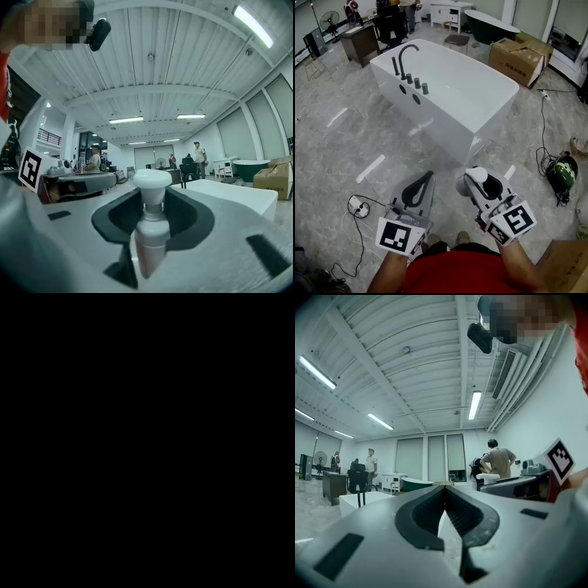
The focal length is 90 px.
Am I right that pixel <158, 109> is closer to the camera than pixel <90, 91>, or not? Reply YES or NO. NO.
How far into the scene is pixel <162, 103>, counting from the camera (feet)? From the look of it, pixel <162, 103> is 8.7 feet from the camera.
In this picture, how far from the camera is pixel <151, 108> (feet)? In camera coordinates, pixel <151, 108> has a depth of 9.6 feet.
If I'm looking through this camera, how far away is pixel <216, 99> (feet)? The z-distance from the camera to pixel <216, 99> is 7.5 feet.
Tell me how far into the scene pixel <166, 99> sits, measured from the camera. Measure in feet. Pixel <166, 99> has a depth from the camera of 8.1 feet.
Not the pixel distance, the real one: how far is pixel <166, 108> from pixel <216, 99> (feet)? The direct distance between pixel <166, 108> and pixel <216, 99> works out to 6.3 feet.
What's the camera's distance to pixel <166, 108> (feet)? Pixel <166, 108> appears at a camera distance of 9.8 feet.
